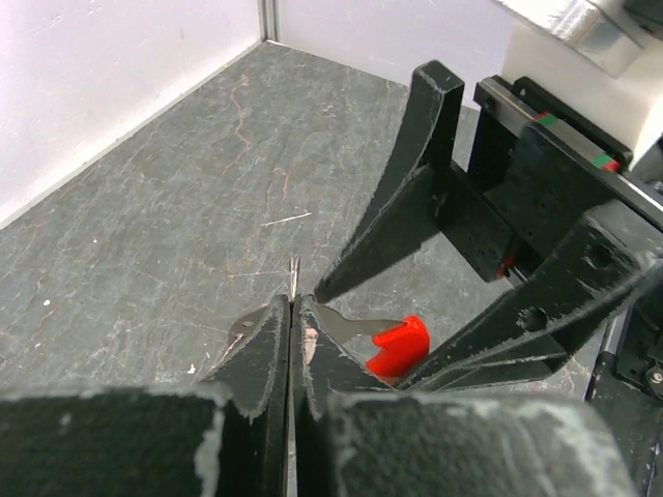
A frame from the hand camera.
Input: Distance of pixel (x=653, y=197) from the lens in cm?
Output: Approximately 14.0 centimeters
Input: What's the camera depth reading for pixel (x=1, y=332) in cm?
Output: Approximately 47.5 centimeters
Input: distance camera pixel (x=60, y=287)
In cm, please.
Output: Approximately 51.5 centimeters
